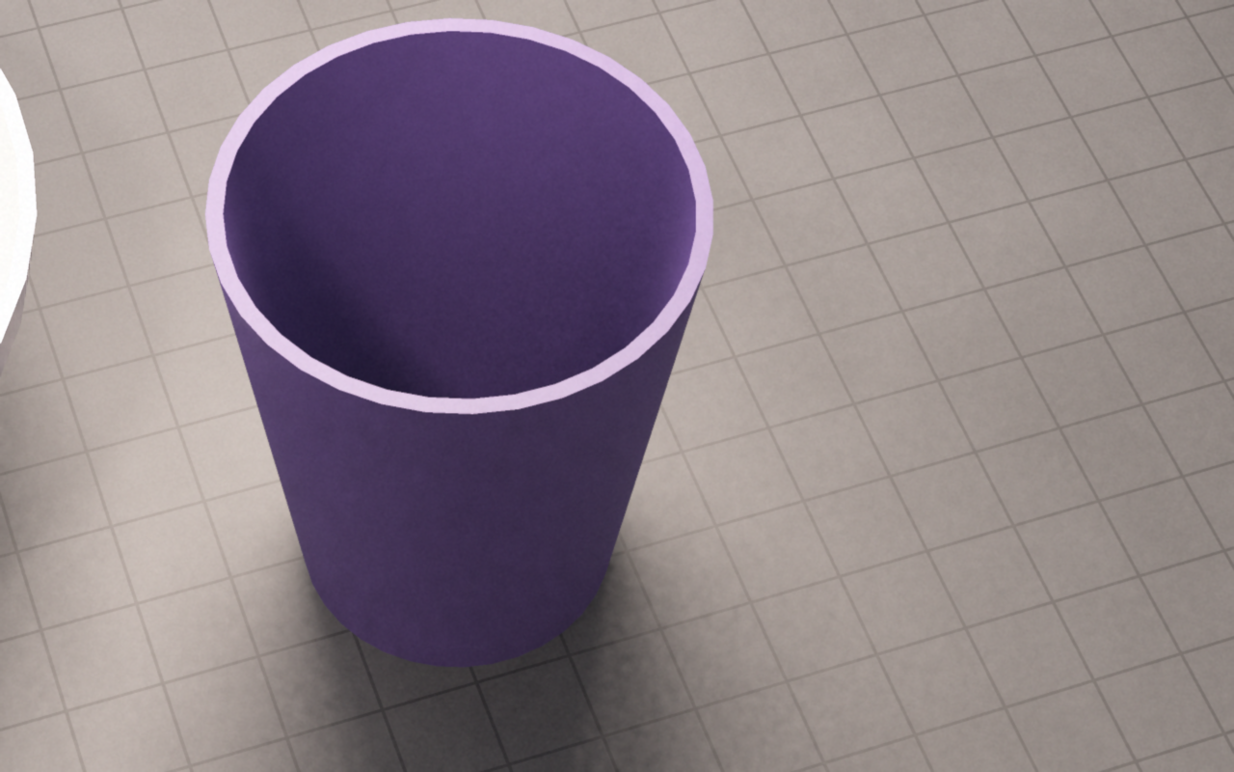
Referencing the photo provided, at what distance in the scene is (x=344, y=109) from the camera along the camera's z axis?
0.592 meters

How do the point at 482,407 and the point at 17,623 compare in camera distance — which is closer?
the point at 482,407

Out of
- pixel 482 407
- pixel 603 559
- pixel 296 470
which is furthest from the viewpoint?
pixel 603 559

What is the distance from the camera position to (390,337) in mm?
640

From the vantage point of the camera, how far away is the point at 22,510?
64.6cm

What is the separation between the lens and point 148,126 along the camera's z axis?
0.706m

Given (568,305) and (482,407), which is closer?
(482,407)

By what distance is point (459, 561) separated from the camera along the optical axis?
0.587m

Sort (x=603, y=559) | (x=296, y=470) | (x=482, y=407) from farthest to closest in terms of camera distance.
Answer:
(x=603, y=559) → (x=296, y=470) → (x=482, y=407)

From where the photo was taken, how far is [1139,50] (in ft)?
2.403

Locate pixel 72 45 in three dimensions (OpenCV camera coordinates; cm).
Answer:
(-12.1, -7.6, 71.8)

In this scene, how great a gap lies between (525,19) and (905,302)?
113 mm

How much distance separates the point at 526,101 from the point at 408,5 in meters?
0.140

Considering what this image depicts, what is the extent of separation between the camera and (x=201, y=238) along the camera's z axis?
68.8 cm

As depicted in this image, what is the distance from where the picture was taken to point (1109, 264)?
2.281ft

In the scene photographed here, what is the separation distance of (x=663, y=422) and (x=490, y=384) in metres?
0.038

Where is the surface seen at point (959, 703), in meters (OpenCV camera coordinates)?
(0.067, 0.062, 0.629)

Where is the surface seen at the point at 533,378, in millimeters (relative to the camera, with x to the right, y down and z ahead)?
(-17, -1, 648)

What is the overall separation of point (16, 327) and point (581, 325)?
0.109m

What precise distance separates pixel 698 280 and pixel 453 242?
8.4cm

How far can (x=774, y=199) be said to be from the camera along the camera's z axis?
0.702 m

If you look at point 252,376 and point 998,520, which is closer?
point 252,376

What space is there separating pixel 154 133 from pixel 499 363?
10.8cm
